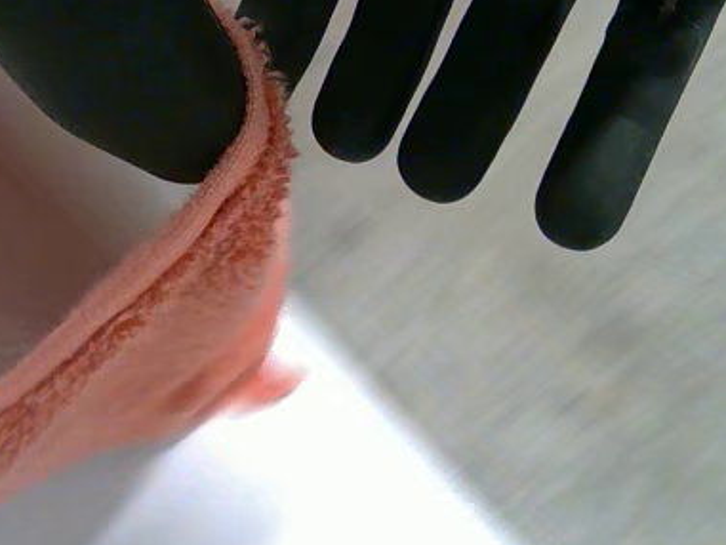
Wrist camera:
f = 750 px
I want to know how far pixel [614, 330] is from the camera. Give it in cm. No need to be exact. 53 centimetres, roughly.
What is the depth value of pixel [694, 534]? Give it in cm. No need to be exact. The camera is 54 centimetres from pixel [694, 534].
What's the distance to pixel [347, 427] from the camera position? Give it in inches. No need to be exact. Somewhere near 20 inches.
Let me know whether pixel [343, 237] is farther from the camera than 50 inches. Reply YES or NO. NO.
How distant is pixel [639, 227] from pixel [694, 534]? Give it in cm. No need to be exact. Approximately 22 centimetres.
